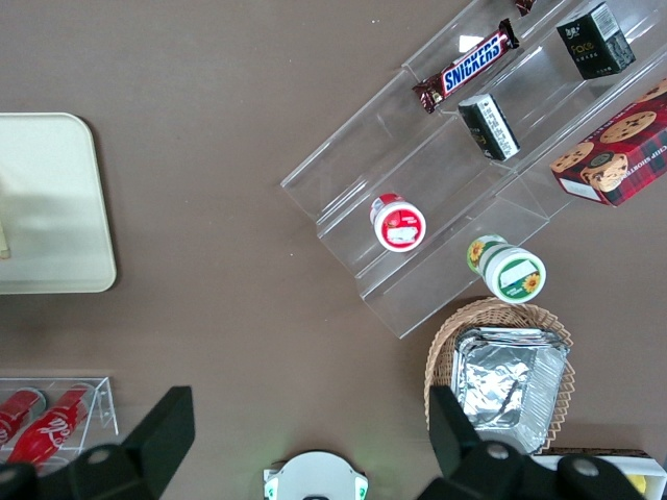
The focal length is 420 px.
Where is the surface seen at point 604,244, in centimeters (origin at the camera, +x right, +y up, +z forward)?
(39.7, 0.4, 62.4)

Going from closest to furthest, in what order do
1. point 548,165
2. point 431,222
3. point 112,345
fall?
point 548,165 → point 431,222 → point 112,345

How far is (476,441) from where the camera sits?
0.11 metres

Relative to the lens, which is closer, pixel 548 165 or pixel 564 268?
pixel 548 165

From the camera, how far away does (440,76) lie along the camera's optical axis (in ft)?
1.55

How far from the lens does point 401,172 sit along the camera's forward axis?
0.58 meters

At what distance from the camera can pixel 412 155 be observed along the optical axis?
571 millimetres

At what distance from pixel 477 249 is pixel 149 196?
443 millimetres

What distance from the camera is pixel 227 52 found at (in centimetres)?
52.8

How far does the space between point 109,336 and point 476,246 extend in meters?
0.56

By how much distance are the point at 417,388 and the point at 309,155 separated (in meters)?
0.42

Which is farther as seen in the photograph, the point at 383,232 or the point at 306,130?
the point at 306,130

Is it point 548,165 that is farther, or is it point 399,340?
point 399,340

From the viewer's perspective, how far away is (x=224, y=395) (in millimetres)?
682

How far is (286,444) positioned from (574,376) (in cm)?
49.7

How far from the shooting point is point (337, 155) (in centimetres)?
57.0

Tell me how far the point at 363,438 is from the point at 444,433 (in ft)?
2.14

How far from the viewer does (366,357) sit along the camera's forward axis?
0.67 metres

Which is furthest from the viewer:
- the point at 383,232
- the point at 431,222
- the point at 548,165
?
the point at 431,222

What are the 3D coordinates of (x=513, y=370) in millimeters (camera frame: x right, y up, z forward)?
(265, -189, 634)

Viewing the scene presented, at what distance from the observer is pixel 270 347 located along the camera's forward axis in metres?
0.66

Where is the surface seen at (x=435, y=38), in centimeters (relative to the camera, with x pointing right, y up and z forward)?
(12.1, 26.6, 52.8)

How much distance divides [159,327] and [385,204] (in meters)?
0.43
